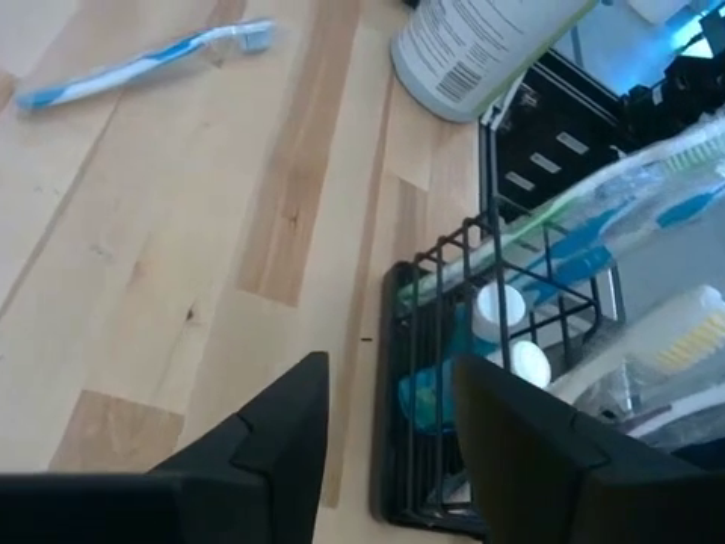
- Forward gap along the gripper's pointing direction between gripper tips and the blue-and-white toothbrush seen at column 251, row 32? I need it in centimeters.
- 28.2 centimeters
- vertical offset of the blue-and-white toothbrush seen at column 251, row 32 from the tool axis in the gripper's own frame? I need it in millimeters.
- 100 millimeters up
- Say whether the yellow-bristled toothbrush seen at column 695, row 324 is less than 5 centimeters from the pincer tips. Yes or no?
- no
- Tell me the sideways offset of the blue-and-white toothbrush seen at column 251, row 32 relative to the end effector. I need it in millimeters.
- 81 millimeters to the left
